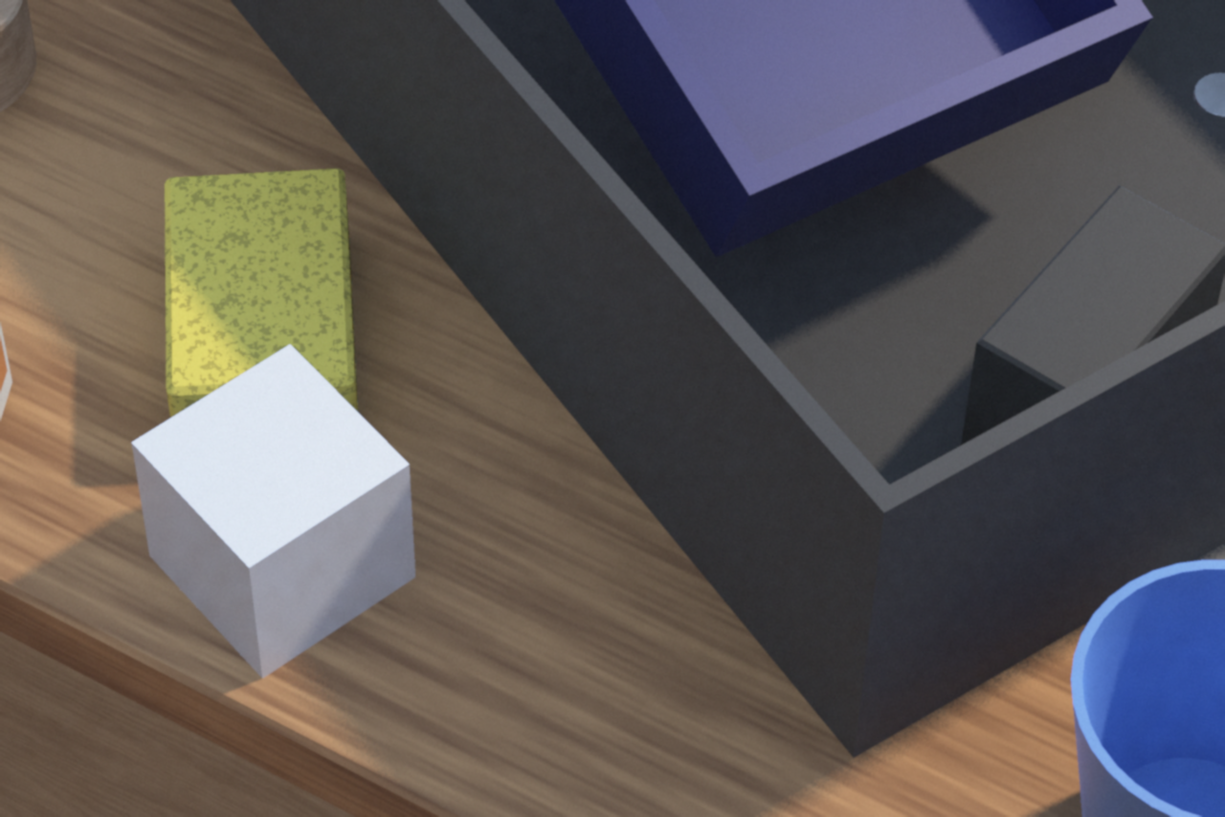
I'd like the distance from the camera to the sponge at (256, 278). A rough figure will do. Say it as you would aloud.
One hundred eight centimetres
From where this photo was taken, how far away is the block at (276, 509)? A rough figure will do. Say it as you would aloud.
One hundred centimetres
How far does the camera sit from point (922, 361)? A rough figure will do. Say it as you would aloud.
One hundred ten centimetres
